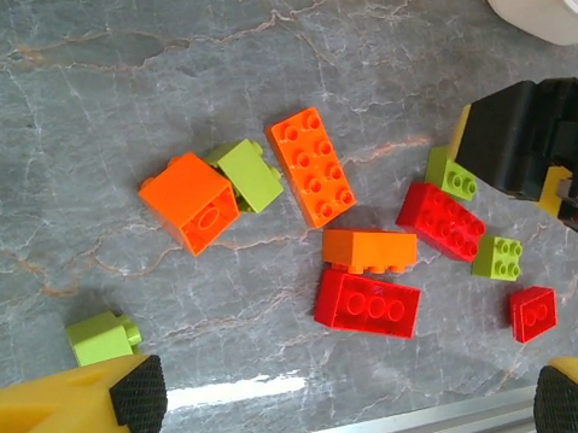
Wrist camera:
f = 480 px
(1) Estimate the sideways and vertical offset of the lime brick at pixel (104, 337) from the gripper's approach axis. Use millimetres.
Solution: left by 99 millimetres, then down by 60 millimetres
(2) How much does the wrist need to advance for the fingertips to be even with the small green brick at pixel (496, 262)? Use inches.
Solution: 9.2 inches
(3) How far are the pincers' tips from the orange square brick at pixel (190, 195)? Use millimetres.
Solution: 144 millimetres
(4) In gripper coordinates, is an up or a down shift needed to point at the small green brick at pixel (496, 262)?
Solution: down
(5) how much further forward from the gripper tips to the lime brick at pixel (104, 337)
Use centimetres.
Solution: 7.7 centimetres
